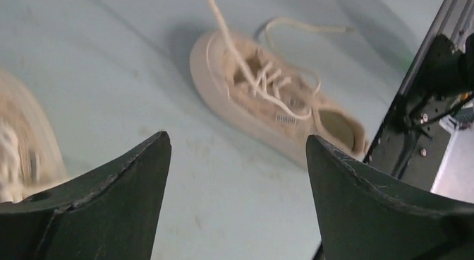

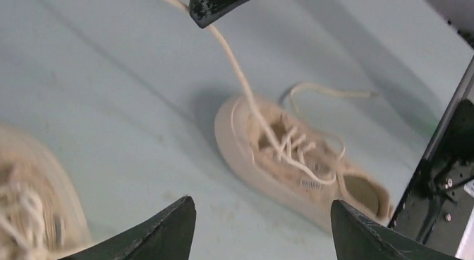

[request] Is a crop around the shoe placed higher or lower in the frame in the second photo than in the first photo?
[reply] lower
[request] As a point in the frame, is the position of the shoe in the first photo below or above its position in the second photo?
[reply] above
